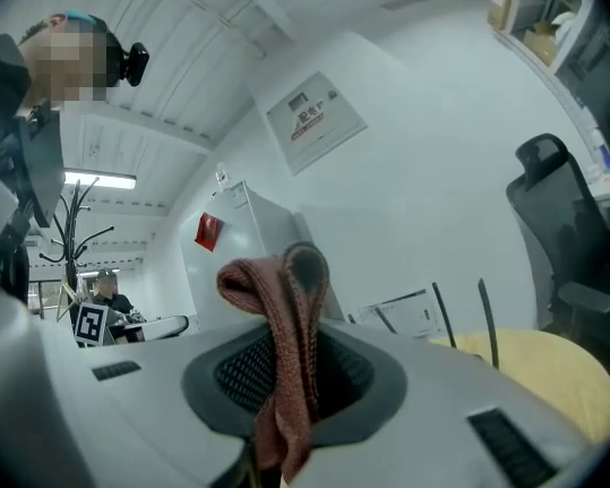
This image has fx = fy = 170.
- the point at (413, 106) range from camera: 57 cm
- the cloth located at (283, 335) depth (from camera): 9 cm
- camera distance the point at (178, 171) minus the point at (204, 251): 115 cm
